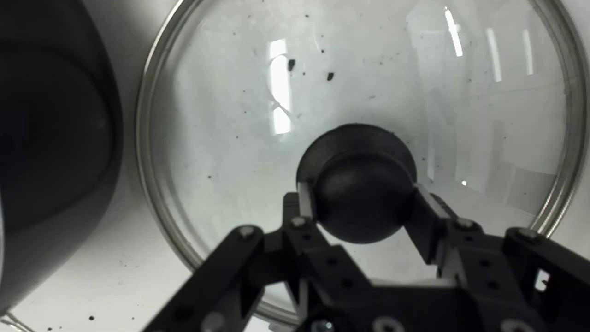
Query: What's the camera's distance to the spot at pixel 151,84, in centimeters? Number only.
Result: 20.4
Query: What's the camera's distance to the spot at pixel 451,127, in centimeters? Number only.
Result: 19.5
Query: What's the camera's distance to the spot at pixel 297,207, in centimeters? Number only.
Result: 14.7
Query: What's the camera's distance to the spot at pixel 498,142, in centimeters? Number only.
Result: 19.5
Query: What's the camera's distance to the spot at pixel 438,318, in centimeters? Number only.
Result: 8.5
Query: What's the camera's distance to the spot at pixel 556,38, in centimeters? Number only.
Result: 17.4
